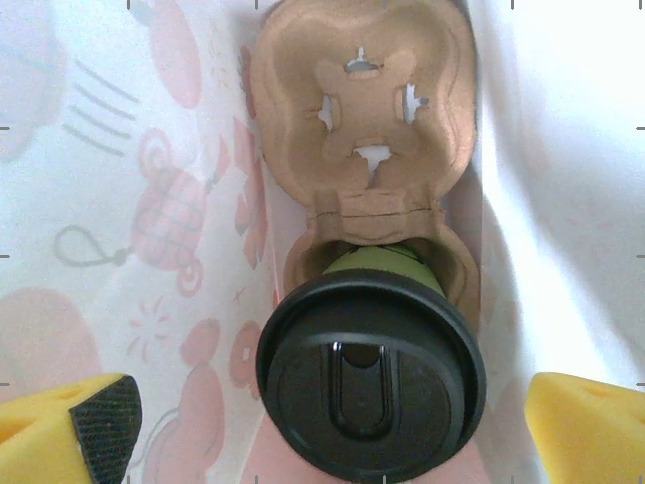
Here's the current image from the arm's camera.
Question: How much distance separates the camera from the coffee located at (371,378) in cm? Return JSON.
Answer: {"result_cm": 13.7}

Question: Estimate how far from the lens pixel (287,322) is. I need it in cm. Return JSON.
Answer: {"result_cm": 14.8}

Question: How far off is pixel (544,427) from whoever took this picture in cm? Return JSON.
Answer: {"result_cm": 8.6}

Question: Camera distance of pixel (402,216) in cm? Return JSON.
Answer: {"result_cm": 20.1}

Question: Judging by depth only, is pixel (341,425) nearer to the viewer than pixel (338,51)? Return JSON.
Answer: {"result": true}

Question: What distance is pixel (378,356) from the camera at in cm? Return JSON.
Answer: {"result_cm": 13.3}

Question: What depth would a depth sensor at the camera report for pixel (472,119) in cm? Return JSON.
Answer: {"result_cm": 18.3}

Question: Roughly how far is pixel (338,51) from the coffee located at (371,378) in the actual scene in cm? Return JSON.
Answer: {"result_cm": 15.6}

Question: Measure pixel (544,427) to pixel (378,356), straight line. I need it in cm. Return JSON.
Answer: {"result_cm": 5.6}

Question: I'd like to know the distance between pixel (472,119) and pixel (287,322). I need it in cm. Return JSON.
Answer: {"result_cm": 12.5}

